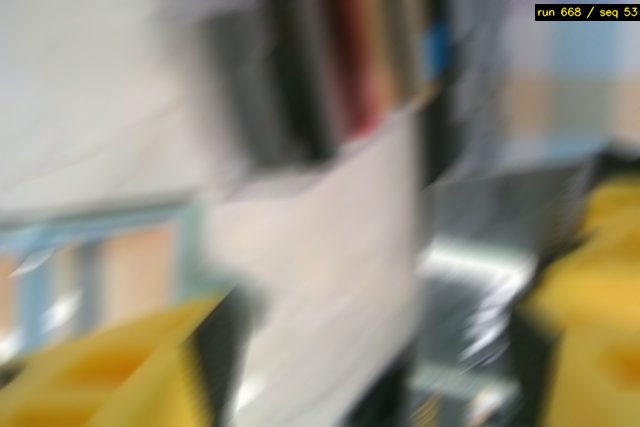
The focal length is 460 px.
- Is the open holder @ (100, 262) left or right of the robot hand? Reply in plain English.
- Left, judging by the image.
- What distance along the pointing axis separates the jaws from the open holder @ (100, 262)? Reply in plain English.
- That'd be 9 cm.
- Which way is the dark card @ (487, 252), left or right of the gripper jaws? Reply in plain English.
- right
